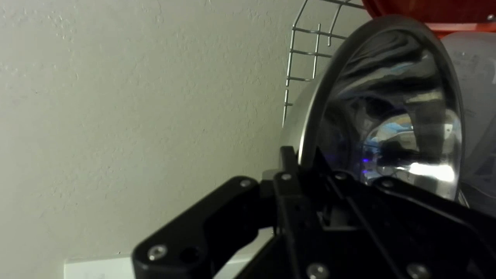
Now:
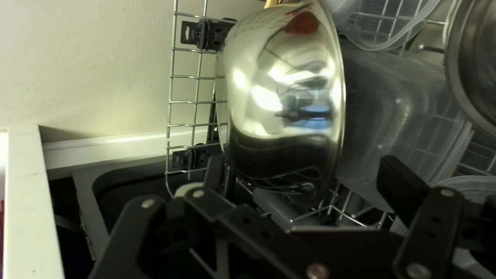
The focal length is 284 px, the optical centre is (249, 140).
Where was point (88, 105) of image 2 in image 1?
hidden
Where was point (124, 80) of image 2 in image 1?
hidden
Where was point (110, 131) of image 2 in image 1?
hidden
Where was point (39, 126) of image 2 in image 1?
hidden
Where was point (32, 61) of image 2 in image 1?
[165, 193]
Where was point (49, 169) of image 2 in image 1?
out of view
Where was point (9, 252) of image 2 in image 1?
out of view
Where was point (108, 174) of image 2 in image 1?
out of view
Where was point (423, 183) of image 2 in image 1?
on the gripper
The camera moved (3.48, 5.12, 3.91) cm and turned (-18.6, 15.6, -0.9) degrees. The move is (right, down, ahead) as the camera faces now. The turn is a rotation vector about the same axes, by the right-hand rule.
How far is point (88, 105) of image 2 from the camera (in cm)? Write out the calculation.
Match in image 1: hidden, so can't triangulate
Estimated depth ≈ 49.0 cm
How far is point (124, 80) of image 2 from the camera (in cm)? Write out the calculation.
Match in image 1: hidden, so can't triangulate
Estimated depth ≈ 50.5 cm
